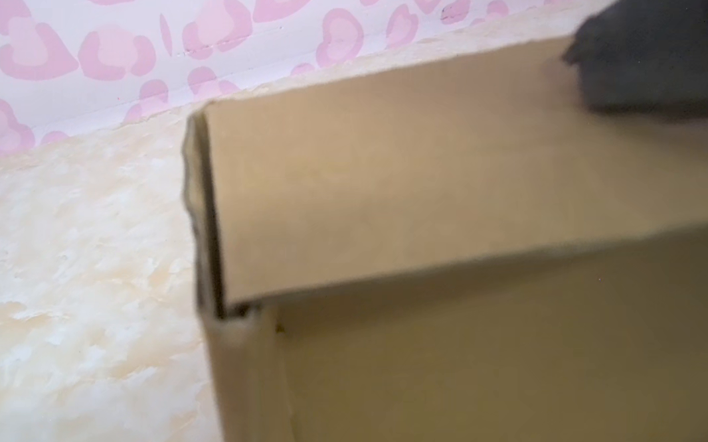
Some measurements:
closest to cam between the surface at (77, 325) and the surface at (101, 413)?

the surface at (101, 413)

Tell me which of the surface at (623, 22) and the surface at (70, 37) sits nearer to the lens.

the surface at (623, 22)

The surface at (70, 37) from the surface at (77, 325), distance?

304 millimeters

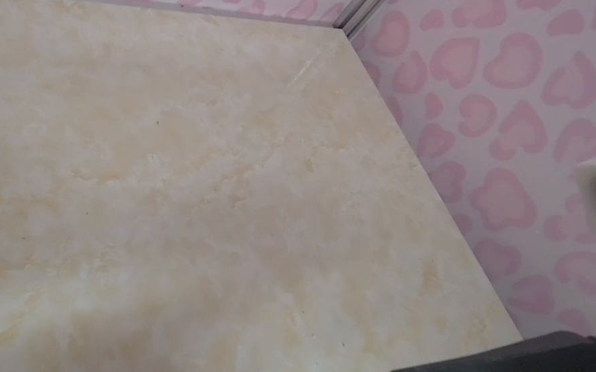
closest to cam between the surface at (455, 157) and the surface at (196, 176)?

the surface at (196, 176)

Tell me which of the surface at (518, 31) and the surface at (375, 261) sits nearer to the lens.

the surface at (375, 261)

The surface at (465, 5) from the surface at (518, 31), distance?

86 millimeters

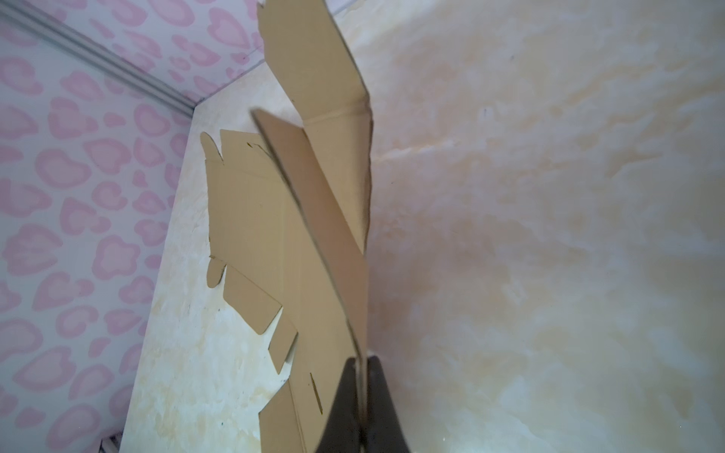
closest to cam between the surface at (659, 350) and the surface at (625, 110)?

the surface at (659, 350)

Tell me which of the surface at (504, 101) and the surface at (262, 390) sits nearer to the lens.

the surface at (504, 101)

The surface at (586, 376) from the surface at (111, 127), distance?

848 millimeters

